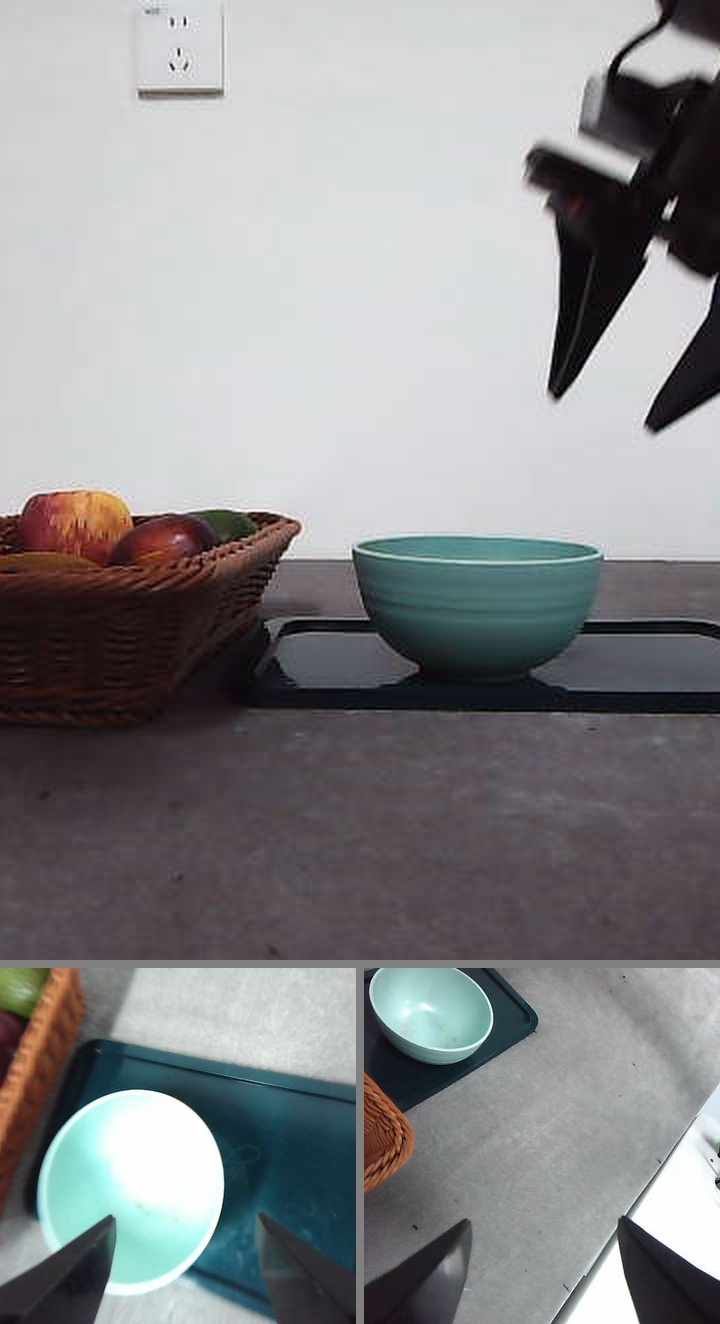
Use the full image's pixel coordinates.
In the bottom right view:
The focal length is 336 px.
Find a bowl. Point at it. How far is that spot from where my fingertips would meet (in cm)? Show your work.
Where the fingertips would meet: pixel (548, 1227), depth ≈ 12.3 cm
Bowl: pixel (431, 1012), depth ≈ 40.0 cm
Forward = object depth − fingertip depth = 40.0 − 12.3 = 27.7 cm
Right of the fingertips ≈ -13.7 cm
Down from the fingertips ≈ -18.8 cm
Distance = √(forward² + right² + down²) = √(27.7² + (-13.7)² + (-18.8)²) = 36.2 cm
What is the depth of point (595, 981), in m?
0.577
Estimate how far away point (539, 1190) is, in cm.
37.4
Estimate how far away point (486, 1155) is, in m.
0.365
